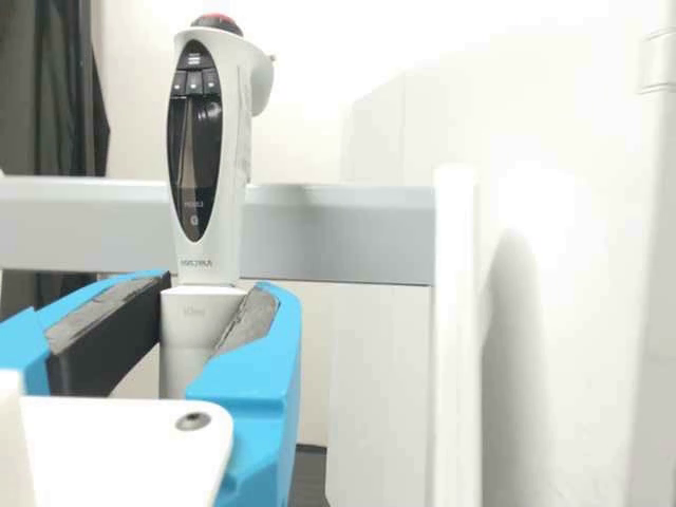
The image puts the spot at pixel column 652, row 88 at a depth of 18.4 centimeters.
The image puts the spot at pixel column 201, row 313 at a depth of 12.6 centimeters.
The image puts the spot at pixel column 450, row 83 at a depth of 30.9 centimeters.
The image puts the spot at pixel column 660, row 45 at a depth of 18.1 centimeters.
